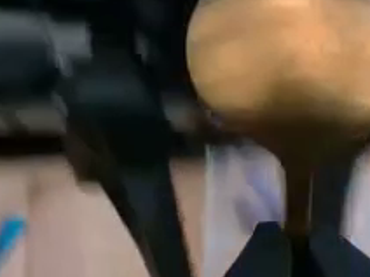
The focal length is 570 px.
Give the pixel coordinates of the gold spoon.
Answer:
[296, 51]

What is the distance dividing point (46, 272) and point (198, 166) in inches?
8.61

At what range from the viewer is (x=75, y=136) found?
0.179 metres

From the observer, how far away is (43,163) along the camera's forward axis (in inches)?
24.16

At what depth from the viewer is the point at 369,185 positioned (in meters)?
0.631

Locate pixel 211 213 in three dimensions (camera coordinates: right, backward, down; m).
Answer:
(0.028, -0.556, 0.074)

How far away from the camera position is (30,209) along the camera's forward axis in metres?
0.544

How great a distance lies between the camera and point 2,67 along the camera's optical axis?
0.178 meters

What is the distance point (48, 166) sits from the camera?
0.609 m

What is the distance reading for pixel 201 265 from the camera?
1.611ft

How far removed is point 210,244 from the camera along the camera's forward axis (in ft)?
1.688

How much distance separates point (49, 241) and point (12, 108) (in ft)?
1.155

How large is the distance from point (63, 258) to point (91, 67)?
0.331 metres

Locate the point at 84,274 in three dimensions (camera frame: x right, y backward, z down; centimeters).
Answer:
(-8.1, -47.3, 11.2)

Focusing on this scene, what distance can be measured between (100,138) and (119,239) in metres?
0.354
